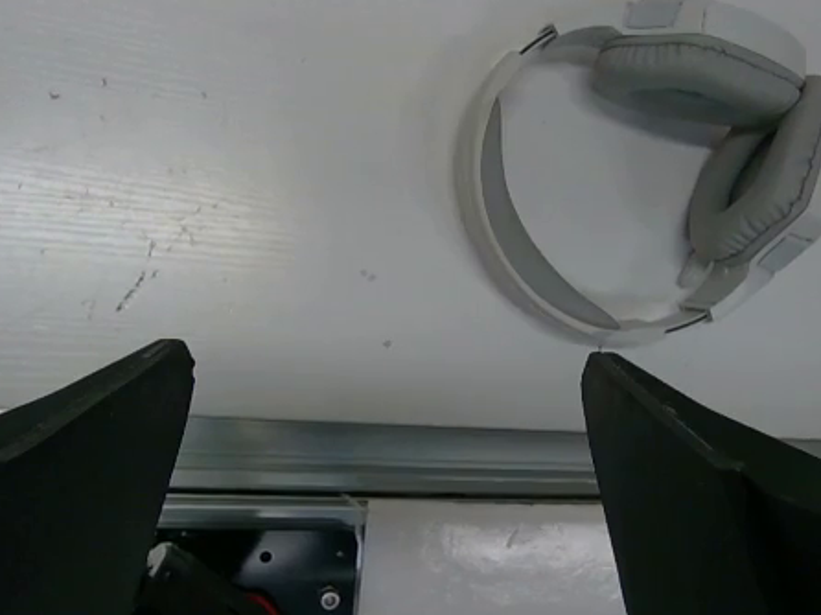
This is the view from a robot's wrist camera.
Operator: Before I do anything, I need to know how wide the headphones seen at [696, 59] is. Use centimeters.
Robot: 21.4 cm
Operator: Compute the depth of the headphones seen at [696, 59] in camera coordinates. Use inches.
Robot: 14.8 in
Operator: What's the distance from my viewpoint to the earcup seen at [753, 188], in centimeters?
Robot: 40.8 cm
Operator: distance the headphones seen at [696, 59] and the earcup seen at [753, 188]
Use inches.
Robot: 3.3 in
